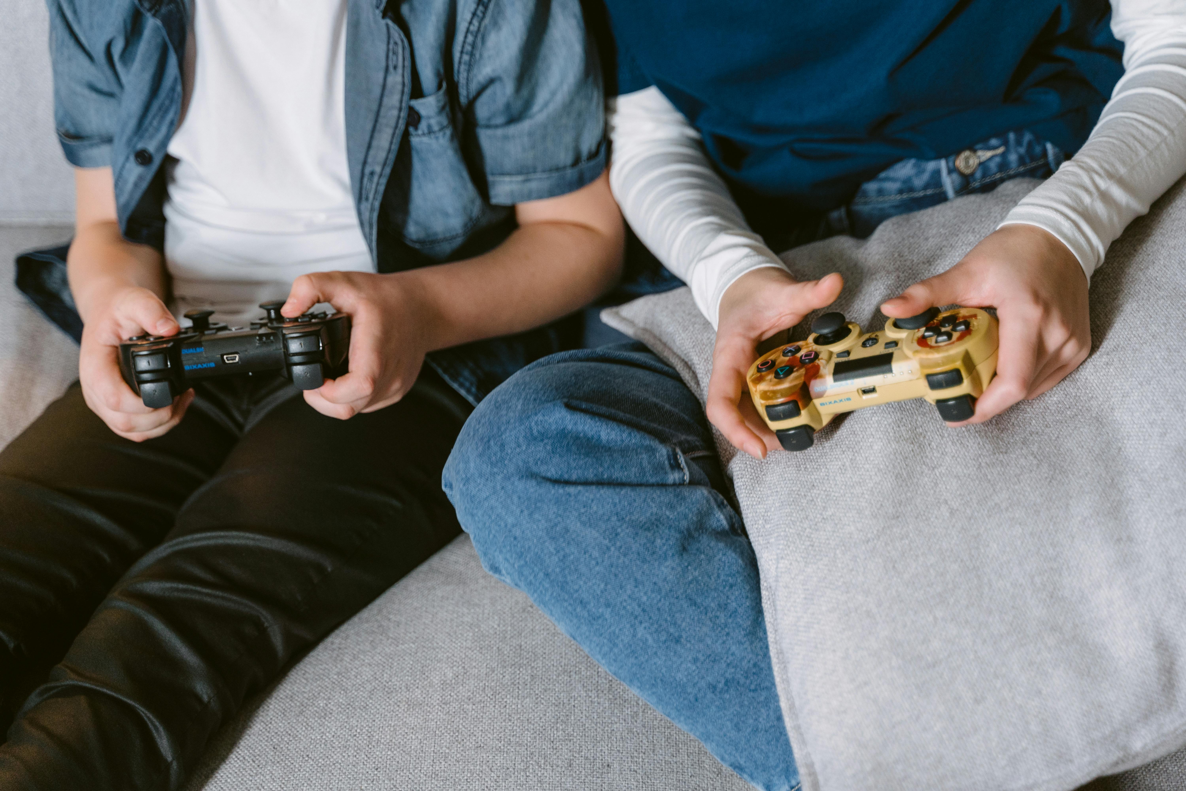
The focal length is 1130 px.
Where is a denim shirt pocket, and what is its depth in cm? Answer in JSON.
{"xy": [438, 178], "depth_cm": 90.9}
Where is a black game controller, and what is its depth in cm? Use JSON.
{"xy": [236, 354], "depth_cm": 75.4}
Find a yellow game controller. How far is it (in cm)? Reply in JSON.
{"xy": [874, 369], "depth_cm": 63.6}
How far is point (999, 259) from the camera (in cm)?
64.5
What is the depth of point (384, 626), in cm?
84.6
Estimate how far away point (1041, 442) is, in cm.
64.4
